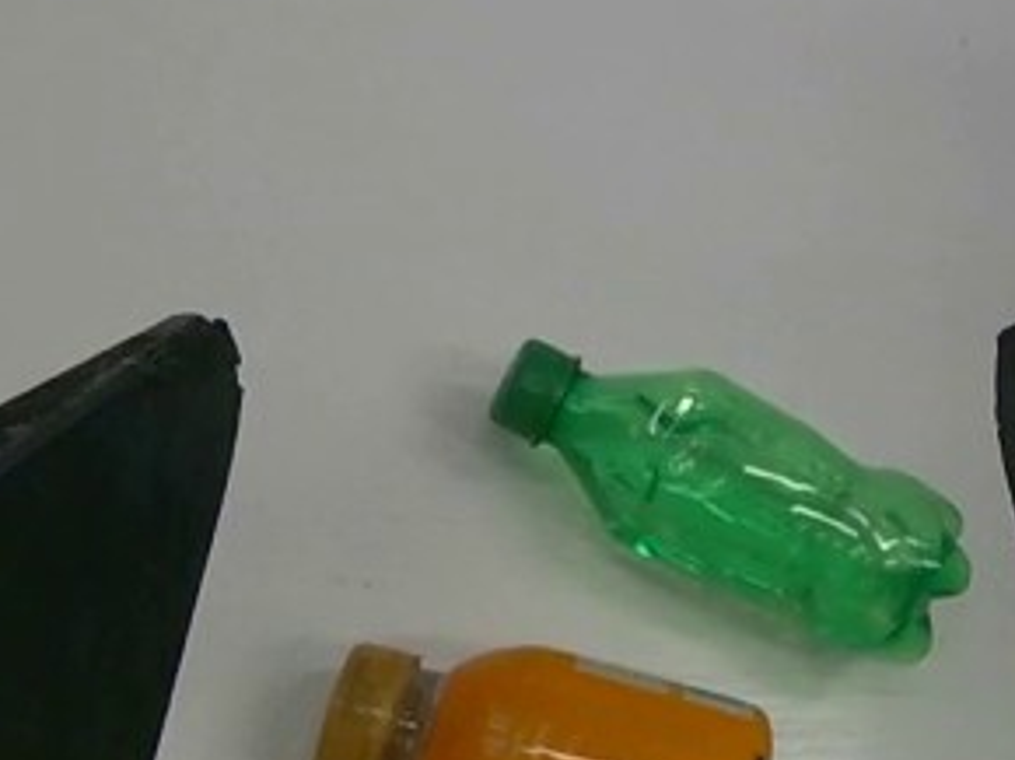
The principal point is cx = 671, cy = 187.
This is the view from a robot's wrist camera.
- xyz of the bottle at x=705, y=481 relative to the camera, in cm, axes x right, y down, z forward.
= 1.1, 9.1, 42.7
